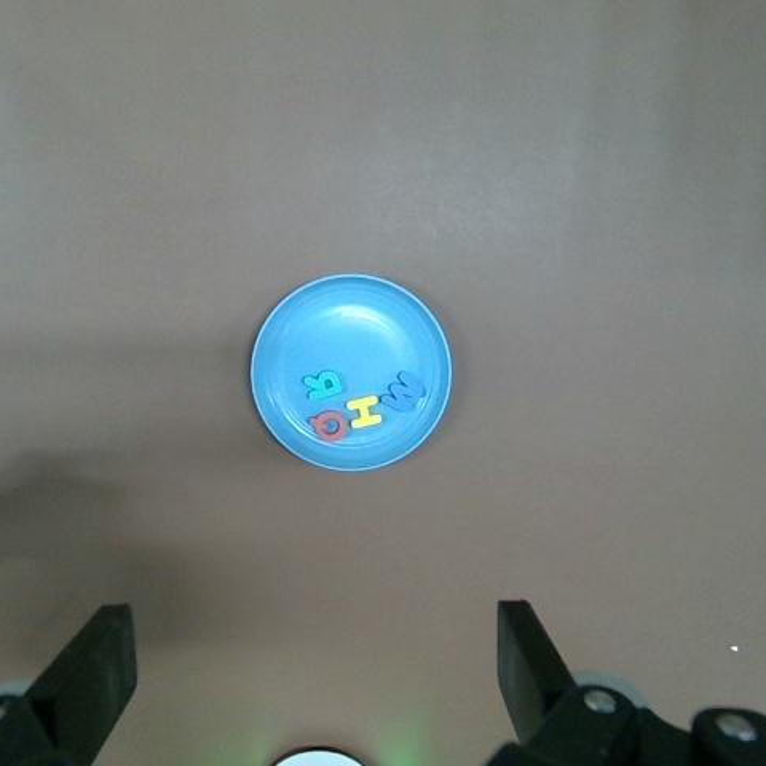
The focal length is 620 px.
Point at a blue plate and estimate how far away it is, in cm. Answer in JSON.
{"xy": [351, 374], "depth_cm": 62.6}
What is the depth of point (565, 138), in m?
0.592
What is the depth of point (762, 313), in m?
0.627
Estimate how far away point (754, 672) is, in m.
0.708
